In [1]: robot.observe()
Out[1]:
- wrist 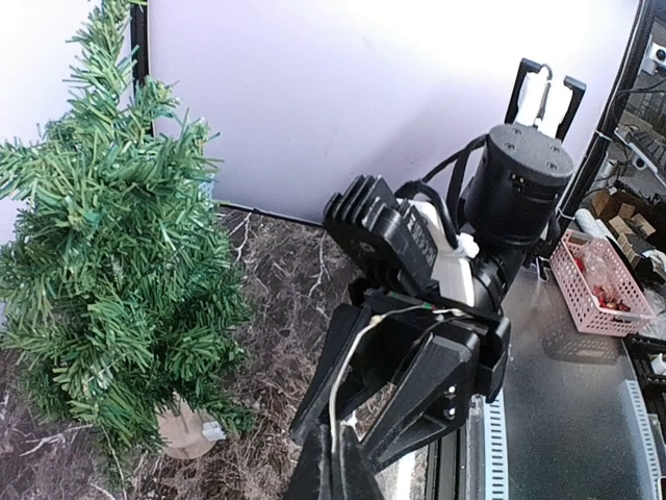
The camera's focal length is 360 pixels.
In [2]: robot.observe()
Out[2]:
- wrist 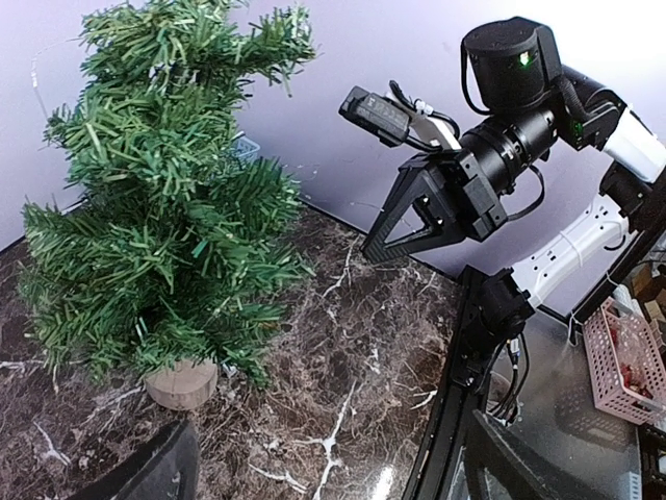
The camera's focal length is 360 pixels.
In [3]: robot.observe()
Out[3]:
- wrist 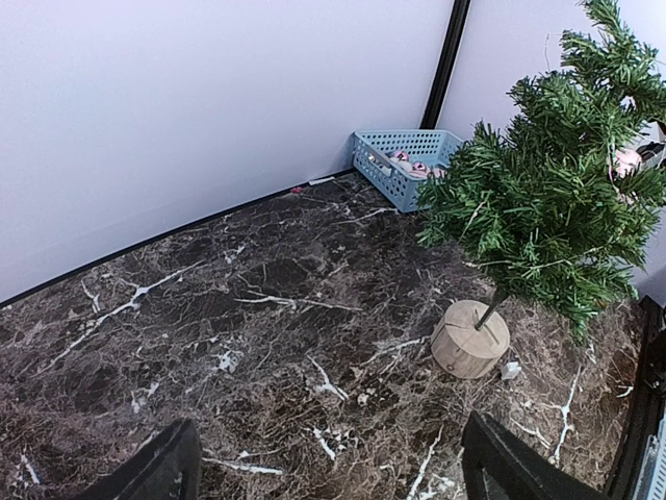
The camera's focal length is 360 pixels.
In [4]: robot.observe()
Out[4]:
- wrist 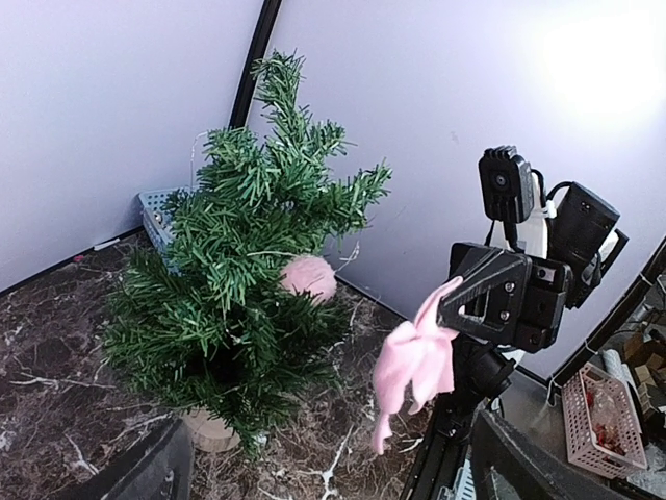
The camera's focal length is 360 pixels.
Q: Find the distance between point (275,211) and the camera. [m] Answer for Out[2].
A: Approx. 0.222 m
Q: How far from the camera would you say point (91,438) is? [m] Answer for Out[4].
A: Approx. 0.353 m
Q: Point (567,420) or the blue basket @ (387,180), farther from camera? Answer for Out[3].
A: The blue basket @ (387,180)
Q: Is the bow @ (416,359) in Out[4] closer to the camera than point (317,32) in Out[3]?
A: Yes
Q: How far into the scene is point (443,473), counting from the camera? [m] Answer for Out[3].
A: Approx. 0.313 m
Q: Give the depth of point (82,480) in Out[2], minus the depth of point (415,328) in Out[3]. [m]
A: -0.194 m
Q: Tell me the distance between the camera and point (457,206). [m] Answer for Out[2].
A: Approx. 0.258 m
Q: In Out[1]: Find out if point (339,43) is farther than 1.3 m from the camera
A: No
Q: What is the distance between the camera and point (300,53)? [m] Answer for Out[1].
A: Approx. 0.624 m
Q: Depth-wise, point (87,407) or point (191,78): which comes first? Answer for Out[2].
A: Point (191,78)
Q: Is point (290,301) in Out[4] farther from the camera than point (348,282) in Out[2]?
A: No
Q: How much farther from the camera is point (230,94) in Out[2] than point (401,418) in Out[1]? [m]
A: 0.063 m
